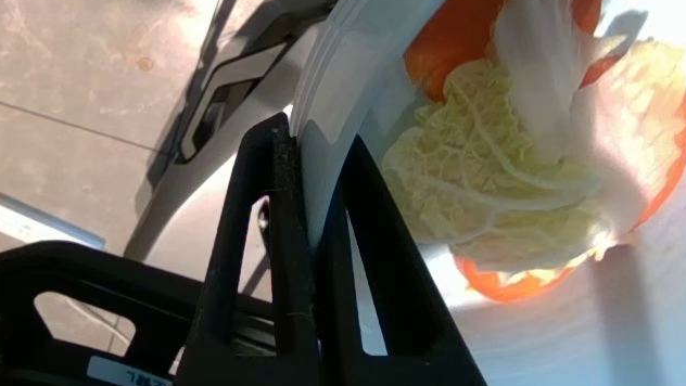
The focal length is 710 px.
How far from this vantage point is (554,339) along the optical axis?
0.786ft

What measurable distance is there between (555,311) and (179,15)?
2.924 ft

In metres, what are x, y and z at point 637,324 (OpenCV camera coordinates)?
(0.093, 0.042, 0.240)

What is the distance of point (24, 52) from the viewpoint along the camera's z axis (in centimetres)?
103.4

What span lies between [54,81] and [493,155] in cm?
102.1

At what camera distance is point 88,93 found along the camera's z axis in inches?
42.57

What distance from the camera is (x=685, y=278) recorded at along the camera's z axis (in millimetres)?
237

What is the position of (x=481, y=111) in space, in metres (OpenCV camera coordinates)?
(0.035, -0.022, 0.190)

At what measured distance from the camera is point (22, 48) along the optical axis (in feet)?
3.378

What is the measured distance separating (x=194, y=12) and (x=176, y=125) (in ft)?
0.640

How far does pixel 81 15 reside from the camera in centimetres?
100.9

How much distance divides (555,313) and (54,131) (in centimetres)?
103.8

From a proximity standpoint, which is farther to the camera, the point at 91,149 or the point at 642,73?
the point at 91,149

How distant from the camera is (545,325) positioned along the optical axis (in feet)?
0.793

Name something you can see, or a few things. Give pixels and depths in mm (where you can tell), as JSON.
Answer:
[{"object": "scraps", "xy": [543, 133], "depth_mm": 192}, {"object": "dish", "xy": [684, 133]}]

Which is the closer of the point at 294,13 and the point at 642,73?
the point at 642,73

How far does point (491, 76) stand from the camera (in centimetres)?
18.9
